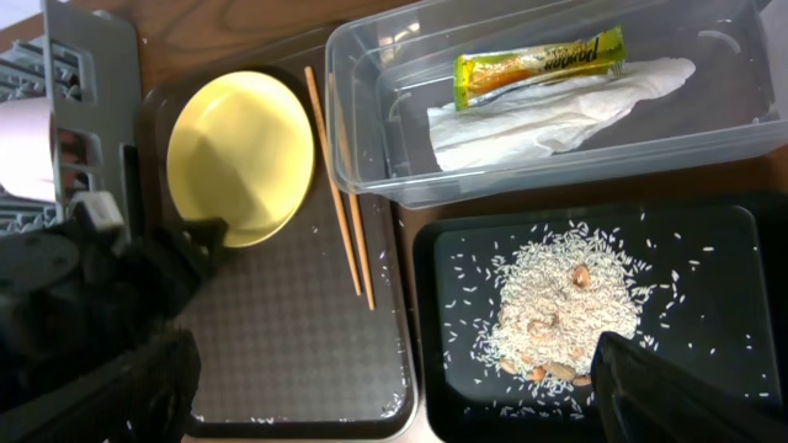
How far do I shift left or right to line up with the green-and-yellow wrapper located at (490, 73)? Tell me briefly.

That's 81 millimetres to the right.

In this image, how far are the gripper's fingertips from the brown tray located at (308, 357)? Tell me briefly.

338 millimetres away.

Robot, how far up or down in your own frame do you need to shift to line up with the green-and-yellow wrapper? Tell me briefly.

A correction of 45 millimetres up.

What's the distance to the green-and-yellow wrapper from the camera position? Tell me briefly.

331 millimetres, roughly.

